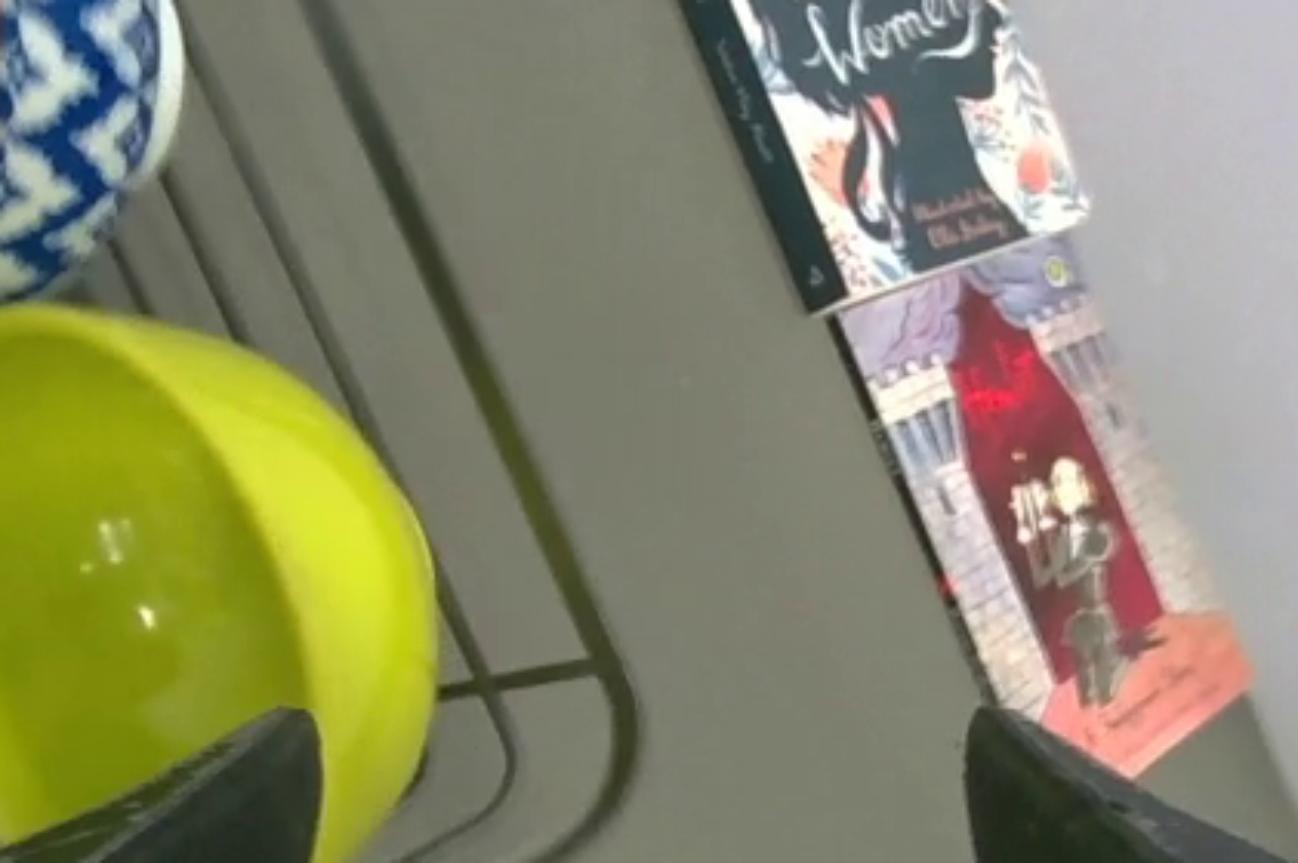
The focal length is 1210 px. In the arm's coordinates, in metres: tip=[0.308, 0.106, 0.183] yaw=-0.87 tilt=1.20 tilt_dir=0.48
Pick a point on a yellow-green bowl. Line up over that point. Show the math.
Yellow-green bowl: at (140, 543)
Going straight down, the gripper lands at: (296, 816)
Gap right in the image ≈ -0.048 m
Gap up in the image ≈ 0.046 m
Image right, in the arm's axes = (cos(yaw), sin(yaw)) = (cos(-0.87), sin(-0.87)) = (0.645, -0.764)
Image up, in the arm's axes = (-sin(yaw), cos(yaw)) = (0.764, 0.645)
Move = gap right * image right + gap up * image up = -0.048 * (0.645, -0.764) + 0.046 * (0.764, 0.645) = (0.004, 0.066) m
Goal = tip + move = (0.308, 0.106) + (0.004, 0.066) = (0.312, 0.172) m
Length of the move = sqrt(0.004^2 + 0.066^2) = 0.066 m
Lined up already (within 0.02 m)? 0.066 >= 0.02, so no
